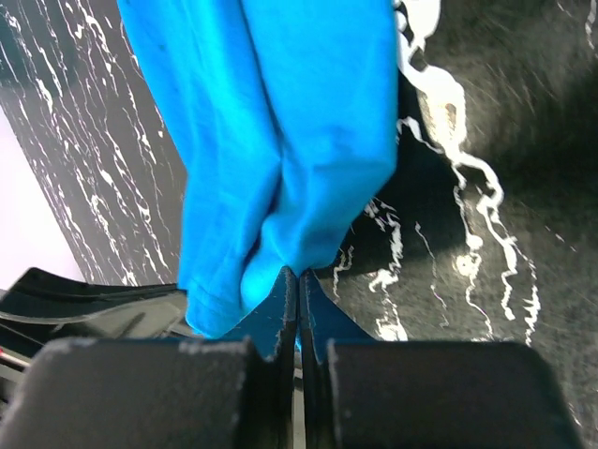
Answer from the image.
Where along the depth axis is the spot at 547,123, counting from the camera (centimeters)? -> 13.0 cm, roughly.
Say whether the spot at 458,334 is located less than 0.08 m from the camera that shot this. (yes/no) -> no
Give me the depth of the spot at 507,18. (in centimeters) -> Around 12.7 cm.
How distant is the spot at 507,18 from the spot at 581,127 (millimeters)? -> It's about 46 mm.
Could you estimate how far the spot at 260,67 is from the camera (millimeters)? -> I'd say 209 mm.
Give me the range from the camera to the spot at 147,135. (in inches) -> It's roughly 12.8 in from the lens.
